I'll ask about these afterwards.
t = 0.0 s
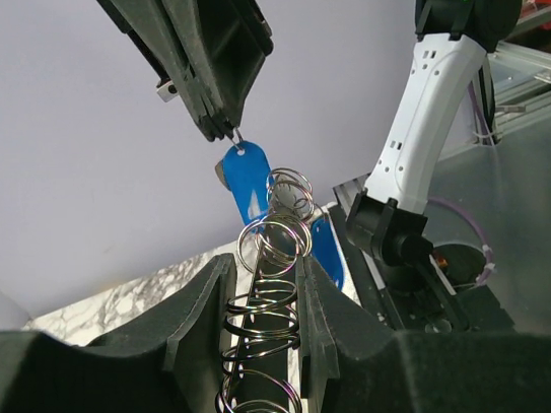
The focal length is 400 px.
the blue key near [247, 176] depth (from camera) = 19.2 cm.
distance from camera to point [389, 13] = 64.3 cm.
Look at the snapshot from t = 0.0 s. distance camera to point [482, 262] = 52.3 cm.
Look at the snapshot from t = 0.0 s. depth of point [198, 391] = 7.9 cm.
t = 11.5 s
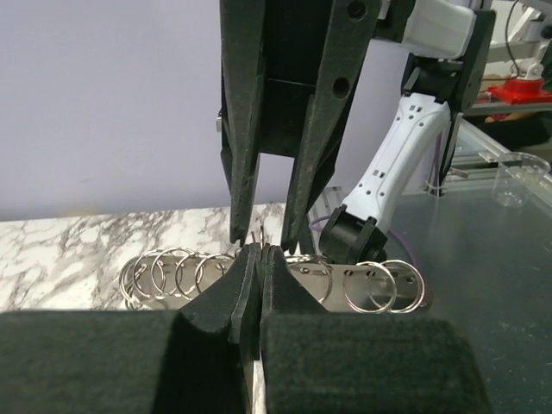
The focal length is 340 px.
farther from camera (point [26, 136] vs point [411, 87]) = Point [26, 136].
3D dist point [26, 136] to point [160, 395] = 84.5 cm.
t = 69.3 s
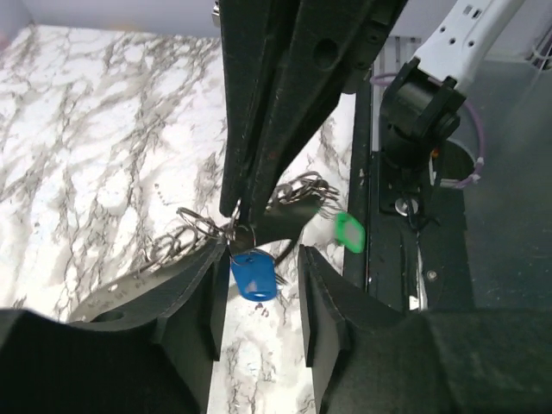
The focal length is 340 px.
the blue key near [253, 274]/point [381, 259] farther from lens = Point [381, 259].
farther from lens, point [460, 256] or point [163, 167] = Point [163, 167].
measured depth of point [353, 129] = 53.8 cm.
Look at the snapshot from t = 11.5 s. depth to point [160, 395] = 3.2 cm.
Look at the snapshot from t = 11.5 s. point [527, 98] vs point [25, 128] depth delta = 45.1 cm.
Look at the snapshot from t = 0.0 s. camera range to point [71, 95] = 67.4 cm.
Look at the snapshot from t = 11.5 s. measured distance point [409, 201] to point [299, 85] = 62.7 cm.
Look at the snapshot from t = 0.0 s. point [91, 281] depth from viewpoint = 87.7 cm.
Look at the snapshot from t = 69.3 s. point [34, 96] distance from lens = 59.7 cm.
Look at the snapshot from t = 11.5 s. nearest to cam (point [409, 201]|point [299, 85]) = Point [299, 85].
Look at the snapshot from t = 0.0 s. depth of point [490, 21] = 39.7 cm.
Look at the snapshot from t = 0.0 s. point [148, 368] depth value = 5.1 cm.
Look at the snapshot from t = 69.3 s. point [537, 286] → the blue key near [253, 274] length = 39.9 cm.
